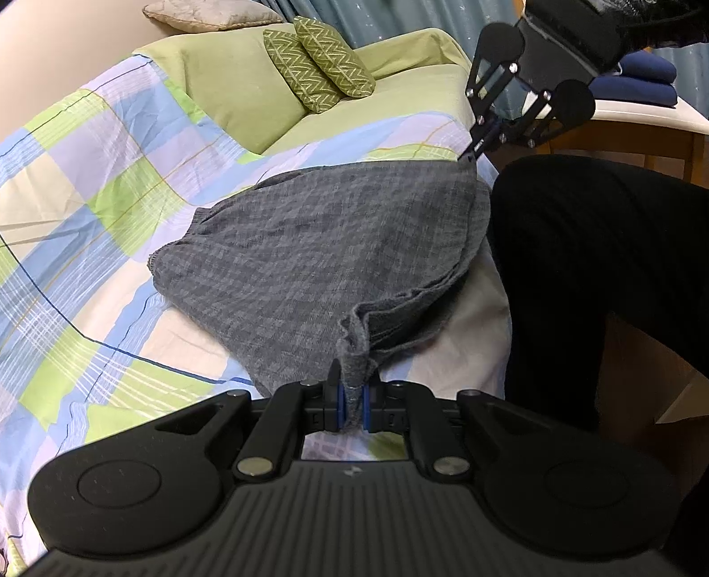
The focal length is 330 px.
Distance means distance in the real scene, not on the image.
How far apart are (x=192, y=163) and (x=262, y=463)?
0.711 m

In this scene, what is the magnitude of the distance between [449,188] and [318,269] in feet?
0.415

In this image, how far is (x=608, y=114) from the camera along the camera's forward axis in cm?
35.6

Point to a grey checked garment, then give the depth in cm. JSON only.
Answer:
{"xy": [319, 249], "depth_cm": 25.9}

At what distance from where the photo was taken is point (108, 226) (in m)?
0.474

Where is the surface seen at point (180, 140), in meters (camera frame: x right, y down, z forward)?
(-0.370, -0.315, 0.596)

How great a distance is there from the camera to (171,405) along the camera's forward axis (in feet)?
0.735

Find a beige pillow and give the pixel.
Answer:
(206, 9)

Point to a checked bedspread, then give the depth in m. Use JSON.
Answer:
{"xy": [86, 185], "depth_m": 0.432}

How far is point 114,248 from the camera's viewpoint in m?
0.484

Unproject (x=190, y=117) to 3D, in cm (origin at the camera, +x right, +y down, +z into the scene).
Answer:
(-36.3, -37.8, 61.0)

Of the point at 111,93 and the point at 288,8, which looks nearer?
the point at 111,93

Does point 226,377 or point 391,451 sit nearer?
point 391,451

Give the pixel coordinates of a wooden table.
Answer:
(644, 119)

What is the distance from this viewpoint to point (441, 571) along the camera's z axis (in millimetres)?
35

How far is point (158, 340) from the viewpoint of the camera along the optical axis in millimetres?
295

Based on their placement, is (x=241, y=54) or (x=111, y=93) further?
(x=241, y=54)

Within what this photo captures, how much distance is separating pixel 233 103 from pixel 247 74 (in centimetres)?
13.2

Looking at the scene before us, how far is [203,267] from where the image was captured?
0.309m

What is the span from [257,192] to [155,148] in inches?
14.60

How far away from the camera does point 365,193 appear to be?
0.295 m
